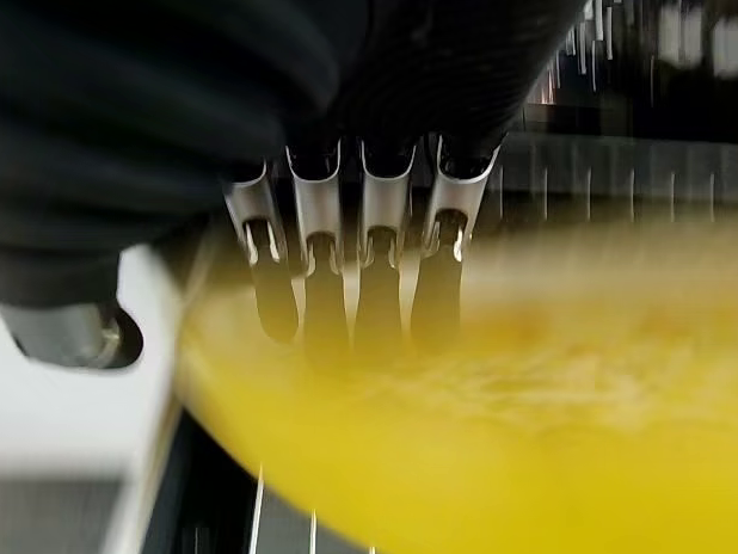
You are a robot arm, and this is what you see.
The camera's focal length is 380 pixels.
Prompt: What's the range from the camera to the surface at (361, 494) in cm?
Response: 11.3 cm.

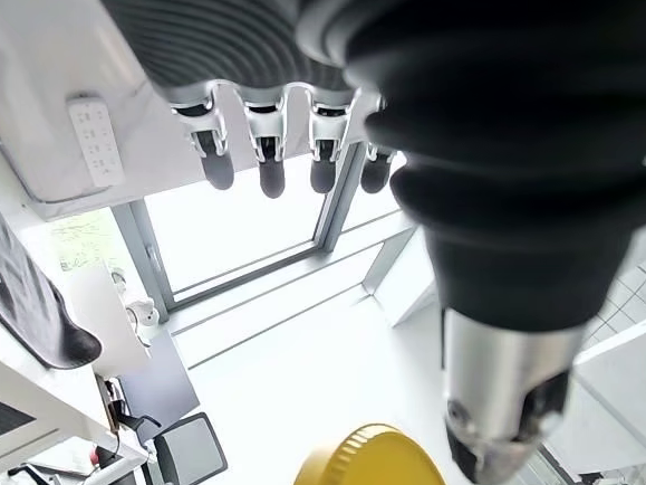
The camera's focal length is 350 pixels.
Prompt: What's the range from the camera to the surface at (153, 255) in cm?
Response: 166.7 cm.

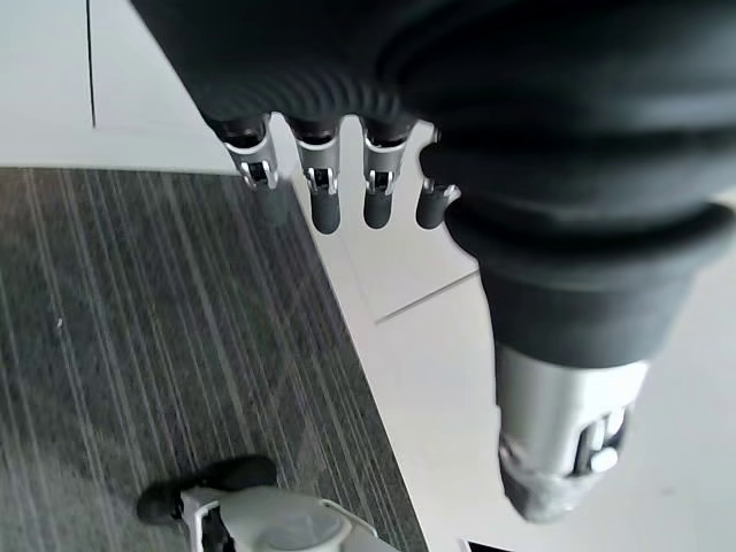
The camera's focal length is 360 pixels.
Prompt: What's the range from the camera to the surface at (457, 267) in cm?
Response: 54.2 cm.

